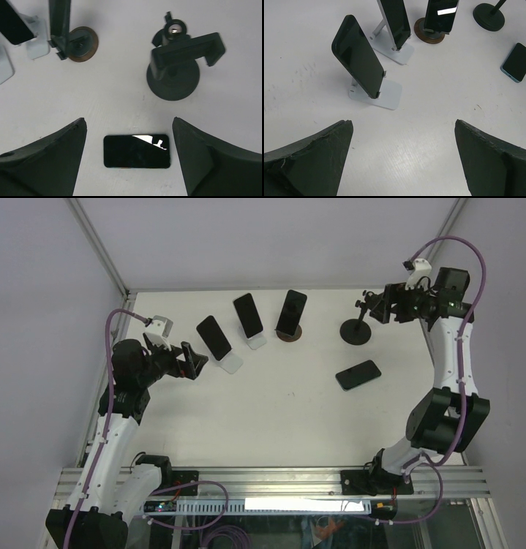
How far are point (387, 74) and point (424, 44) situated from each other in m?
0.145

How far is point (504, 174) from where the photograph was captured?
2.78 inches

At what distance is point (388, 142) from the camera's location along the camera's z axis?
0.361m

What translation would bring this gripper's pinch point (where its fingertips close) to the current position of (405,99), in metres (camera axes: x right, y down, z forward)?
(0.017, -0.015, 0.255)

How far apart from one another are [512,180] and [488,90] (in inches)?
17.53

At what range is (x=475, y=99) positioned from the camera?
0.439 metres

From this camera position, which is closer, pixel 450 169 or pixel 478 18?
pixel 450 169

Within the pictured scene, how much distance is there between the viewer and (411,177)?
342 millimetres

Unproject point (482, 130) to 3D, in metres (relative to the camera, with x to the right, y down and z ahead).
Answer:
(0.208, 0.076, 0.409)

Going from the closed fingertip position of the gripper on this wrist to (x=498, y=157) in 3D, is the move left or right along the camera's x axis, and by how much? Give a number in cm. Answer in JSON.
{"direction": "right", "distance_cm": 3.9}

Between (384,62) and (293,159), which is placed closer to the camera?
(293,159)

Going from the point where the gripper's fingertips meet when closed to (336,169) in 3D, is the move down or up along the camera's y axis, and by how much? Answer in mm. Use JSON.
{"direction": "down", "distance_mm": 27}

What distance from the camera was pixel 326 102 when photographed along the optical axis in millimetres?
371

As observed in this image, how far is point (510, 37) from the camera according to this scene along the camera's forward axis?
1.821 feet

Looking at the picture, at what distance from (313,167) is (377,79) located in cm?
26.1

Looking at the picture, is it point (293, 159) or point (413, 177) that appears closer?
point (293, 159)

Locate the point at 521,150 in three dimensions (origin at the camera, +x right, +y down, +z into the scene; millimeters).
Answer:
(59, 24, 79)

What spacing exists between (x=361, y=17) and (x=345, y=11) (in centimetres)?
4.5

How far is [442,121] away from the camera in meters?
0.399

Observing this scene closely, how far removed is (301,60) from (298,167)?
0.378 meters

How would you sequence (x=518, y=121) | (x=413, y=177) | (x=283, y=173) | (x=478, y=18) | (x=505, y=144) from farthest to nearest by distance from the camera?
(x=478, y=18), (x=518, y=121), (x=413, y=177), (x=505, y=144), (x=283, y=173)

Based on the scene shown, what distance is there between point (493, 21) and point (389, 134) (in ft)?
1.602

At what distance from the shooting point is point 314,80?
0.385 metres

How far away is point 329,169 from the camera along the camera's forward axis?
0.106 metres

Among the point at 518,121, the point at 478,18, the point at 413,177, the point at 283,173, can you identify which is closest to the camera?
the point at 283,173

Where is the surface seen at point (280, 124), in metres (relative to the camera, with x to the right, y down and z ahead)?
(-0.214, 0.051, 0.341)

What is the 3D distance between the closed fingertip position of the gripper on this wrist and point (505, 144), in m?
0.080
